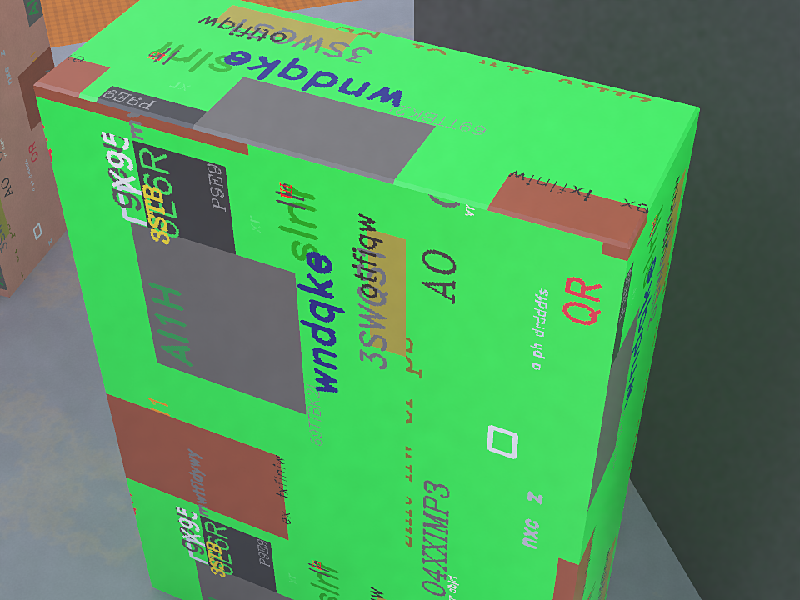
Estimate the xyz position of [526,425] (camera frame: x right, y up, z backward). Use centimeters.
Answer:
(3.0, -3.0, -29.5)

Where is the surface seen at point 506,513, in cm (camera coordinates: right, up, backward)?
(2.8, -5.6, -32.0)

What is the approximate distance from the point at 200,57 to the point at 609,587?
24.2 cm

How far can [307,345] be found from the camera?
0.311 metres

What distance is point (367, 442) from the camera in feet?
1.069

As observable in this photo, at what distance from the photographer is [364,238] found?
27.9 centimetres

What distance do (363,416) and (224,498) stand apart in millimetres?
77

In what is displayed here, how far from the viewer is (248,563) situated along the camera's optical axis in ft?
1.291

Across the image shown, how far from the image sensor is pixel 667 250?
0.304 metres

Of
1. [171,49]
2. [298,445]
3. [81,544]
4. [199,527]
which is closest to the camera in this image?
[171,49]

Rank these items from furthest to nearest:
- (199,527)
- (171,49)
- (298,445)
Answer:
(199,527), (298,445), (171,49)

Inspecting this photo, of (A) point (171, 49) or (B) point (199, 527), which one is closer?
(A) point (171, 49)

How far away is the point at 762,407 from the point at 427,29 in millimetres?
305

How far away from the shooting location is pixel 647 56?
1.254 ft

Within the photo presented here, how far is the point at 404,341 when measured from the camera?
29.4 cm

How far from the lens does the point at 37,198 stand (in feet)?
1.812

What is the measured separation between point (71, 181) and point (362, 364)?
0.088 meters

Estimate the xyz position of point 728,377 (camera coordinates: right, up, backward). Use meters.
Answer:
(0.101, -0.024, -0.376)

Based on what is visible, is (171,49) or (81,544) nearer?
(171,49)

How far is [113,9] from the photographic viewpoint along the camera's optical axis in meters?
2.511

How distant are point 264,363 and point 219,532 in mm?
89

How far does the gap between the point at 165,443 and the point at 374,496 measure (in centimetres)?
7.1

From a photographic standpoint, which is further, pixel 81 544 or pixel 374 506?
pixel 81 544
